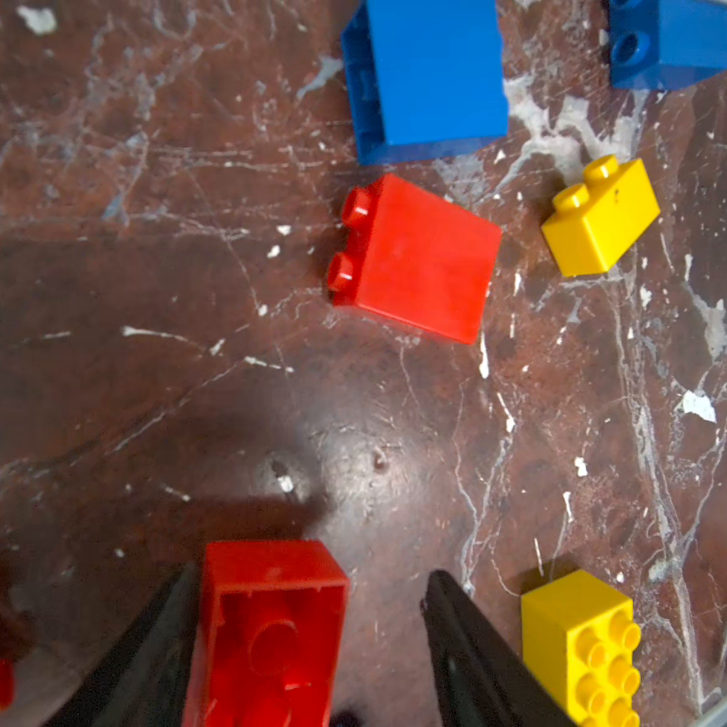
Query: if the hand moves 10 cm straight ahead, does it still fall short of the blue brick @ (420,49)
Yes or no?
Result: no
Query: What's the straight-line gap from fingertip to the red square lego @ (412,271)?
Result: 7.8 cm
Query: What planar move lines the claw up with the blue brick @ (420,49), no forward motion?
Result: 2.8 cm right, 10.6 cm up
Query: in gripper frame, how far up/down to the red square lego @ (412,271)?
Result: 6.0 cm up
